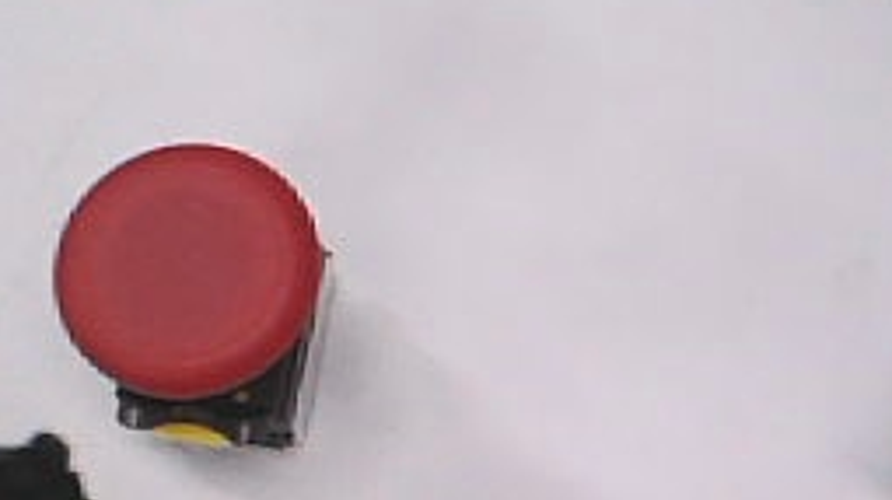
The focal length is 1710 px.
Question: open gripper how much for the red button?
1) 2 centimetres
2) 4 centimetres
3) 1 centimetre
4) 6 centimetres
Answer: 2

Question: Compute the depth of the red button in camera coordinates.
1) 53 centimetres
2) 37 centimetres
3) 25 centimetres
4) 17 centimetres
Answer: 3

